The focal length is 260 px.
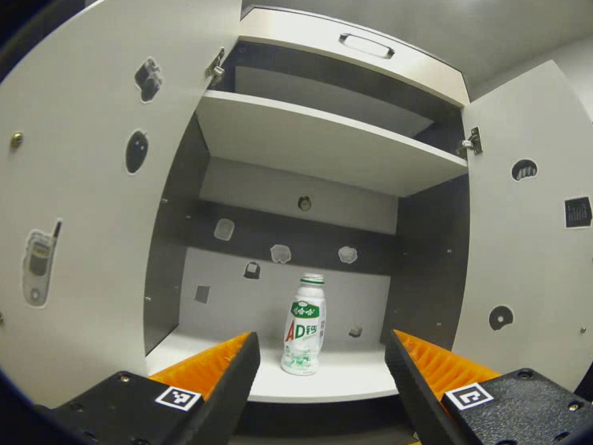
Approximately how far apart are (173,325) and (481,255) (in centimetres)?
59.7

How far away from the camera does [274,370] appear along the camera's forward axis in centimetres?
37.5

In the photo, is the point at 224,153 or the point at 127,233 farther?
the point at 224,153

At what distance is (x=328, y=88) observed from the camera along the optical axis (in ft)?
1.445

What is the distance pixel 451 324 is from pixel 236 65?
26.31 inches

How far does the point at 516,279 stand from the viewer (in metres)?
0.243

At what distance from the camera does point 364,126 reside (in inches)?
13.57

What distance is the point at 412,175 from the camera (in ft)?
1.551

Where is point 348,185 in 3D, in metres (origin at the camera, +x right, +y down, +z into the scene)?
(0.129, -0.104, 0.624)

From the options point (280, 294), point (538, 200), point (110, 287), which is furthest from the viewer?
point (280, 294)

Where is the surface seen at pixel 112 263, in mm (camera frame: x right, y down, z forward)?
(-165, 42, 183)

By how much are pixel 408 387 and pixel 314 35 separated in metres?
0.520

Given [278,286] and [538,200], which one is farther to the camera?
[278,286]

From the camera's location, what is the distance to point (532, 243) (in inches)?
8.97

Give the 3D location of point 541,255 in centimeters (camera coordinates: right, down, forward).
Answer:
(30.4, 5.0, 21.0)

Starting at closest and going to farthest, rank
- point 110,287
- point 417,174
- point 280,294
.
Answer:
point 110,287, point 417,174, point 280,294

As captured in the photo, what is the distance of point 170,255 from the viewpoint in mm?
404

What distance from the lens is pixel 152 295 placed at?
325 millimetres

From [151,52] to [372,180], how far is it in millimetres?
510

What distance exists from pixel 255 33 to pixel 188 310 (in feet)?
2.083

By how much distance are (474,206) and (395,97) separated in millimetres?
283

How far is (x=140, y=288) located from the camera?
0.246 metres
